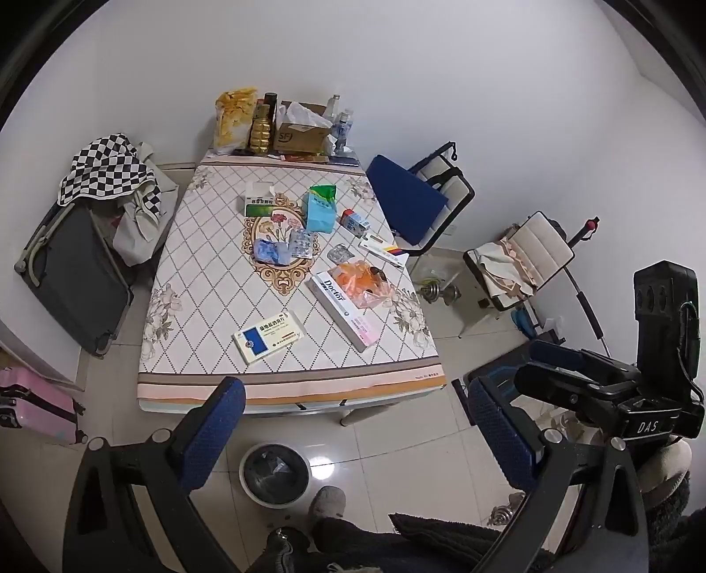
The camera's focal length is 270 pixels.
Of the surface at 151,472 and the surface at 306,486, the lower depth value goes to the surface at 151,472.
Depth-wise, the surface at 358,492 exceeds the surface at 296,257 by 281 millimetres.
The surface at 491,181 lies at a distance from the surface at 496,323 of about 1034 millimetres.
